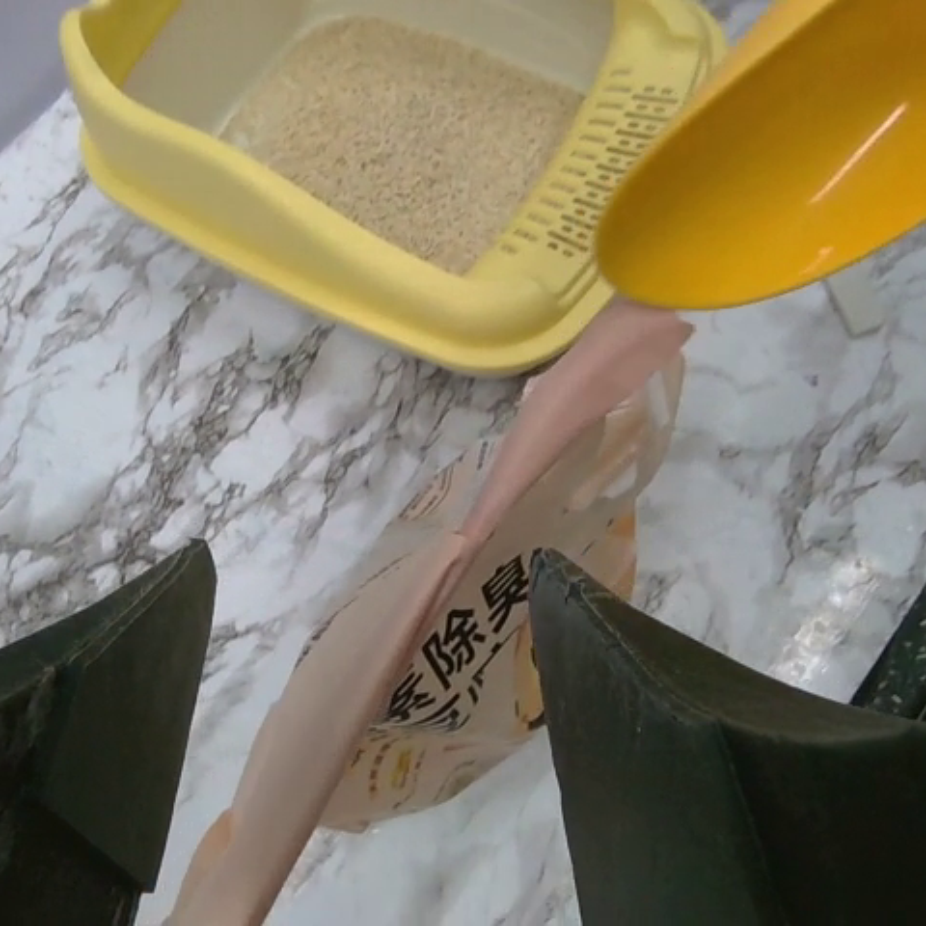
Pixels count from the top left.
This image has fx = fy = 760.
What distance is the bag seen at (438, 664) from the camera at (millimeters)?
236 millimeters

if the hand moves 30 millimeters straight ahead, does it still fall short of the orange-yellow scoop
Return a boolean.
true

Is the gripper more to the left than the orange-yellow scoop is? Return a boolean.
true

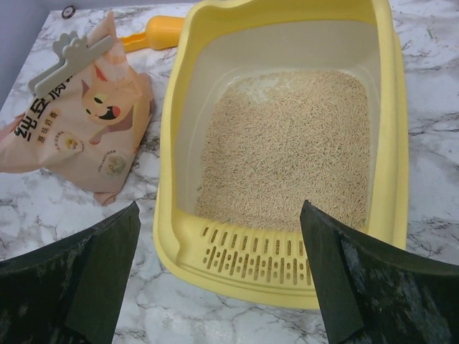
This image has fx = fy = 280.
What distance is the litter box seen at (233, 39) from the camera at (millimeters)?
411 millimeters

Is the gripper more to the left than the litter box is? Return a boolean.
true

